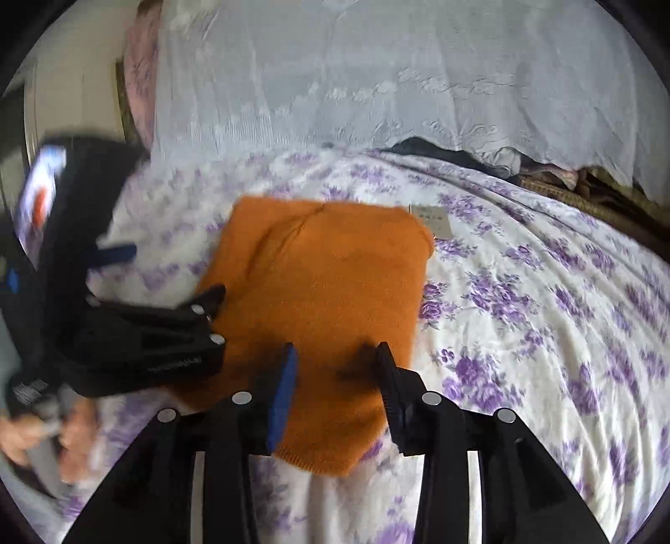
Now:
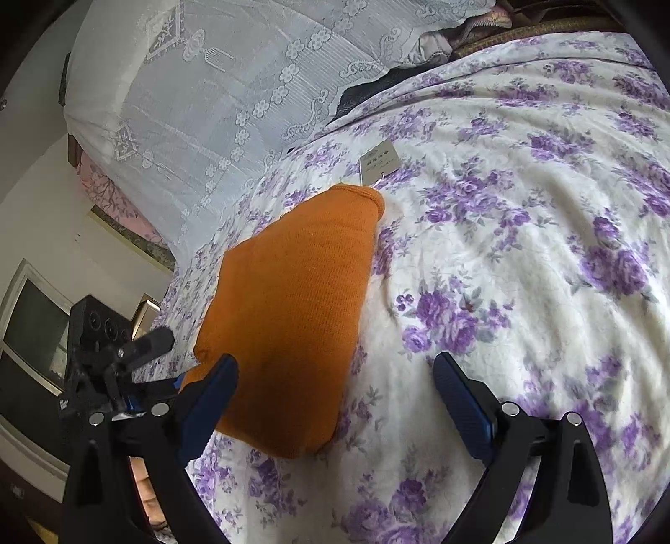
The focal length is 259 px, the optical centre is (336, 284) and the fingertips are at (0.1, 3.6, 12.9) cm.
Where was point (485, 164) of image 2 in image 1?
[522, 286]
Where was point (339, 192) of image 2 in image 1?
[411, 225]
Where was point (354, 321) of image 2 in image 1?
[407, 351]
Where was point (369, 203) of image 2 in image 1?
[427, 253]
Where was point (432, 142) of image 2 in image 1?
[484, 240]
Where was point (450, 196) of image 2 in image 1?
[490, 293]
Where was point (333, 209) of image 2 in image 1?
[402, 236]
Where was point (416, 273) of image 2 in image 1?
[460, 339]
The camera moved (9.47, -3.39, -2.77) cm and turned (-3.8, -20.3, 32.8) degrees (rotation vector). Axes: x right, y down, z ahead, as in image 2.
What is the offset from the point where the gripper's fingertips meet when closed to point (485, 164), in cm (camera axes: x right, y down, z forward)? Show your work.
In image 1: (522, 286)
Lens distortion: too large to triangulate
Depth by eye ≈ 15.8 cm
Right of the camera ≈ 11.4 cm
Down from the camera ≈ -9.2 cm
Offset = (right, down, depth) - fingertips = (11.4, -9.2, 15.8) - (0.1, 3.6, 12.9) = (11.3, -12.8, 2.9) cm
Would closing now pinch that exact spot? no
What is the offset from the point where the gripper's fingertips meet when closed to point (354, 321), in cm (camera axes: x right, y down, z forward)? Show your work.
In image 1: (407, 351)
Lens distortion: small
Without the rotation = (407, 351) rotated by (3.8, 20.3, -32.8) degrees = (542, 258)
Shift in x = 542 - 354 = 188 px
Pixels from centre = 542 - 336 = 206 px
Depth = (focal length * move right - pixels from centre * move ahead) / shift = (259 * 9.47 - 206 * (-2.77)) / 188 = (2452.73 - (-570.62)) / 188 = 3023.35 / 188 = 16.1 cm
Right of the camera = (x - centre x) * depth / focal length = (354 - 336) * 16.1 / 259 = 1.1 cm
Down from the camera = (y - centre y) * depth / focal length = (321 - 284) * 16.1 / 259 = 2.3 cm
Offset = (right, down, depth) - fingertips = (1.1, 2.3, 16.1) - (0.1, 3.6, 12.9) = (1.0, -1.3, 3.2) cm
Would closing now pinch that exact spot? no
